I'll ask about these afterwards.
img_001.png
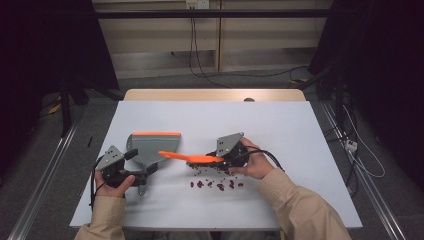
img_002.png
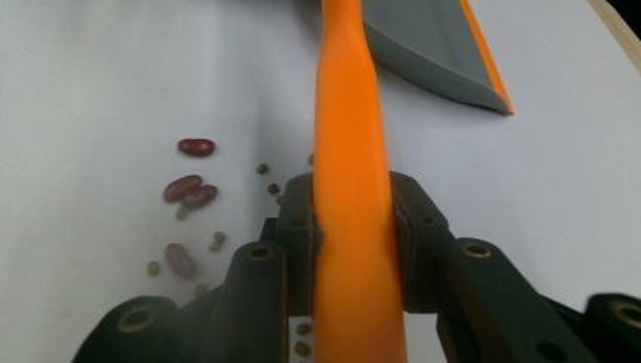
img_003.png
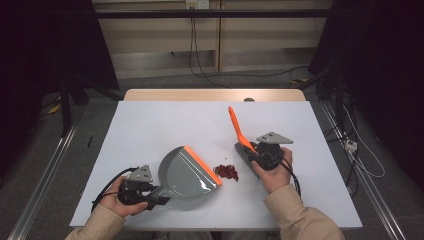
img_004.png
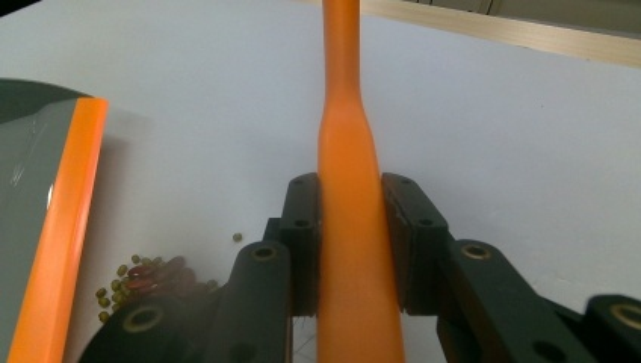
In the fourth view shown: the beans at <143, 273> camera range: 0.16 metres
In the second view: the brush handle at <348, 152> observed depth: 0.09 metres
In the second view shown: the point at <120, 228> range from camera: 0.13 metres
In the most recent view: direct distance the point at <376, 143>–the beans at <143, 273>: 0.16 metres
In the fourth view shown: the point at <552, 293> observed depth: 0.15 metres
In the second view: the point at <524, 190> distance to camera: 0.19 metres
